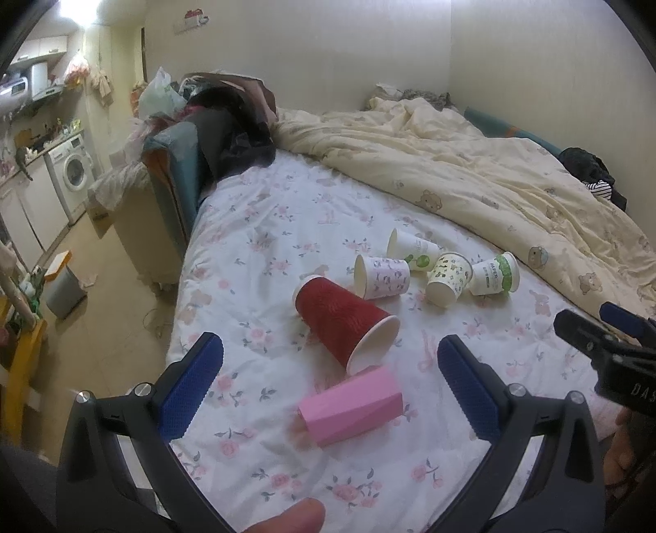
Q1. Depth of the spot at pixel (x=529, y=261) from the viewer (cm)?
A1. 40.5 cm

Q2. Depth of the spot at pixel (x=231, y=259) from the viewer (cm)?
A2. 41.5 cm

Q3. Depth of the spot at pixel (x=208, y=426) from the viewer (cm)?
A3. 20.7 cm

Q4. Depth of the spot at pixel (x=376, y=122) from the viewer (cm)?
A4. 109.6 cm

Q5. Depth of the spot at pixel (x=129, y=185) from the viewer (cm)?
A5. 54.8 cm

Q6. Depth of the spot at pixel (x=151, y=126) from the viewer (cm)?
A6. 60.0 cm

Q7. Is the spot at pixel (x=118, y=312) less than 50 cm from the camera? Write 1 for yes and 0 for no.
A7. 0

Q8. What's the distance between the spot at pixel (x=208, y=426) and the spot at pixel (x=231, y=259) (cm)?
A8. 28.0 cm

